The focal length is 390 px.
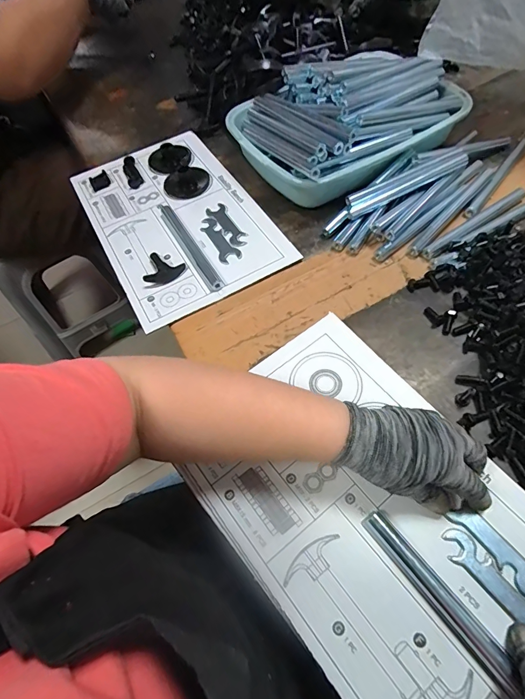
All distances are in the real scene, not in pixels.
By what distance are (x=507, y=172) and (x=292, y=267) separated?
1.150ft

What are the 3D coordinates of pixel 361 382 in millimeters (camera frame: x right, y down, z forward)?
(102, 35, 399)

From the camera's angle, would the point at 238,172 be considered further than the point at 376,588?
Yes

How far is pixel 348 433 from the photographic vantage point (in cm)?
29.4

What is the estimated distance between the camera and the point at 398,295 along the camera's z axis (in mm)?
470

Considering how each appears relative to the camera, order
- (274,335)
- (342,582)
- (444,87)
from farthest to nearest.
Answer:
(444,87) → (274,335) → (342,582)

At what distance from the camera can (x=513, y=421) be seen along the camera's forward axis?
1.223 feet

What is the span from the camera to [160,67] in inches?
30.94

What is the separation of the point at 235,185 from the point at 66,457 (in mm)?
498

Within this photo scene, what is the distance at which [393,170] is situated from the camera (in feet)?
1.792

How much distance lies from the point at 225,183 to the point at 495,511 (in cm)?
54.4

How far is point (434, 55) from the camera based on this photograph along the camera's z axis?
572 millimetres

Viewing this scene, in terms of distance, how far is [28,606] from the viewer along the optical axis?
0.156 meters

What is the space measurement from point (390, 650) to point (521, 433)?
0.222 meters

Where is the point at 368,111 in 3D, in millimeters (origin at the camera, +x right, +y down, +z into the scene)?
(143, -320, 525)

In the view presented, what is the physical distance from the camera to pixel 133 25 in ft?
3.288

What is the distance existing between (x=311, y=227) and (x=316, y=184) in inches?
2.44

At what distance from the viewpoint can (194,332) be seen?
463 millimetres

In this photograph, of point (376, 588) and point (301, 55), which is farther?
point (301, 55)

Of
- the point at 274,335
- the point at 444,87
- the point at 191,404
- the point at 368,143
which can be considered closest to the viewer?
the point at 191,404

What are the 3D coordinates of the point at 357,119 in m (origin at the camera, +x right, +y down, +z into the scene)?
(0.127, -0.306, 0.518)

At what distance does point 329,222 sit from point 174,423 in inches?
14.35

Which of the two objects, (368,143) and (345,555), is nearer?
(345,555)
